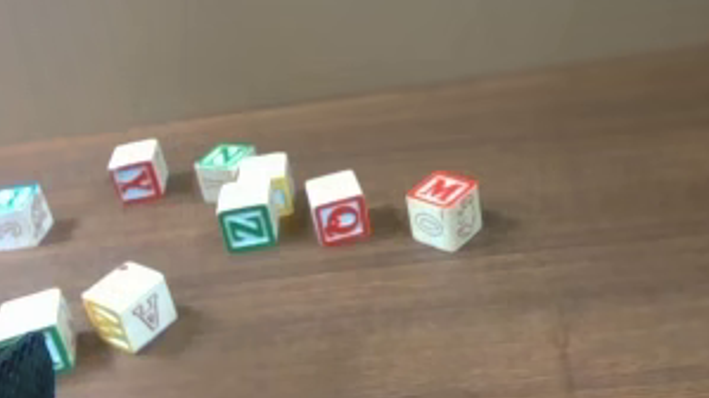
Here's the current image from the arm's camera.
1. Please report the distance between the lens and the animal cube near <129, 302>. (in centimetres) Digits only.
38
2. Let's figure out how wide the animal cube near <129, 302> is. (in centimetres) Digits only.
4
